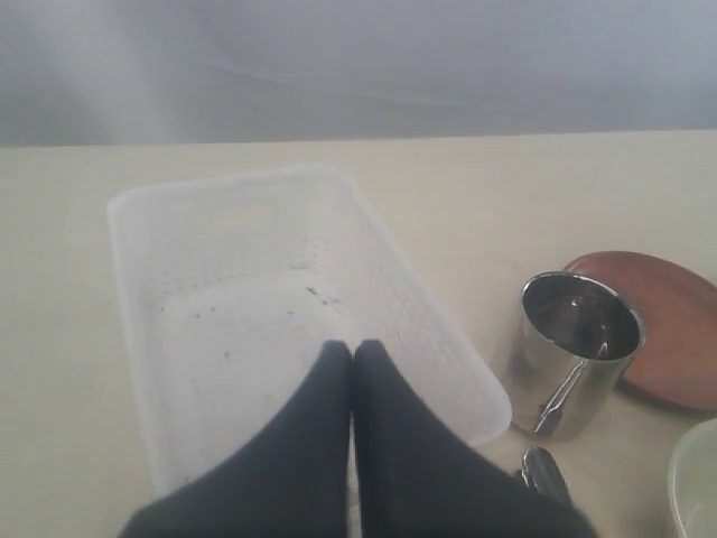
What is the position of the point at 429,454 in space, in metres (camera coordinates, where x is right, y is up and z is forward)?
(0.009, -0.027, 0.072)

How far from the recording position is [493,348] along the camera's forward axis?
0.39 m

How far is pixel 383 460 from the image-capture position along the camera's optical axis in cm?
7.0

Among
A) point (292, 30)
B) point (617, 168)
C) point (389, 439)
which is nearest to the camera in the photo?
point (389, 439)

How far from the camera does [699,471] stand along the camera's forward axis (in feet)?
1.03

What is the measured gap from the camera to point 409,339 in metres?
0.33

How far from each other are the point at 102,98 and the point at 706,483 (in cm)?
76.0

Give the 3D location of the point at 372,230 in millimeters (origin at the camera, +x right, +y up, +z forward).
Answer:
(10, 9, 352)

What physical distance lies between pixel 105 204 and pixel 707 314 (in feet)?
1.61

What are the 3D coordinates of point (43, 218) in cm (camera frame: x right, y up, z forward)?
(-25.7, 2.2, 45.7)

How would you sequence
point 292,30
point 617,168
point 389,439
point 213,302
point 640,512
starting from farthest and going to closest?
point 292,30 → point 617,168 → point 213,302 → point 640,512 → point 389,439

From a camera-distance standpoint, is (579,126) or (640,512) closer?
(640,512)

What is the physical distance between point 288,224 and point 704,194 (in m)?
0.44

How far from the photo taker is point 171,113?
0.78 meters

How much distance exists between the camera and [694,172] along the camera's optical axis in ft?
1.98

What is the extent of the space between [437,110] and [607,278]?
0.48m

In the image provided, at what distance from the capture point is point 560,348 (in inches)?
11.12

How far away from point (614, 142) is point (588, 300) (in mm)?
379

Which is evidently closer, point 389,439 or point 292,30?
point 389,439

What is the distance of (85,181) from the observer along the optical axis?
499mm

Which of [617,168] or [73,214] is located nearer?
[73,214]

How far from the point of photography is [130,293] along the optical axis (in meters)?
0.30

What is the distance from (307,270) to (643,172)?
0.40m
